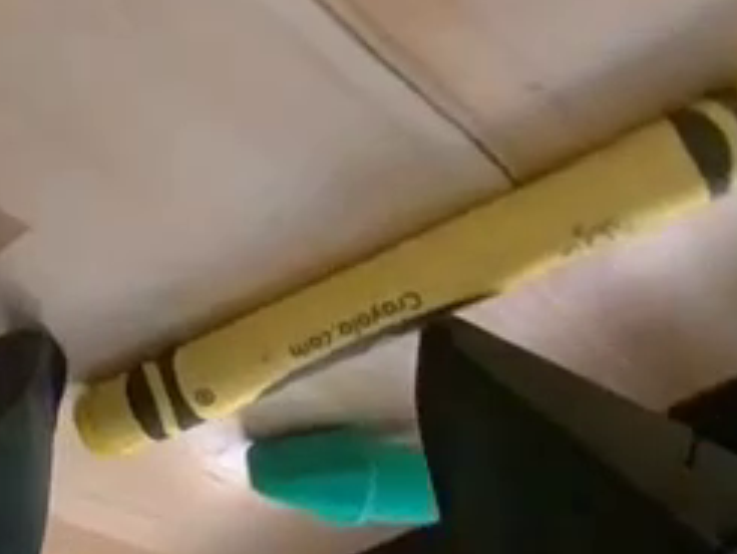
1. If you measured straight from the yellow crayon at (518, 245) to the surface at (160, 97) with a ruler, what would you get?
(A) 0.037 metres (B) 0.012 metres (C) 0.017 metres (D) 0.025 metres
(A)
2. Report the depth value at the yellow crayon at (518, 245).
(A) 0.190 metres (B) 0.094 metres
(B)
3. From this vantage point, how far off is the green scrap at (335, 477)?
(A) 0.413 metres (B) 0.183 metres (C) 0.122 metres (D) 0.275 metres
(C)
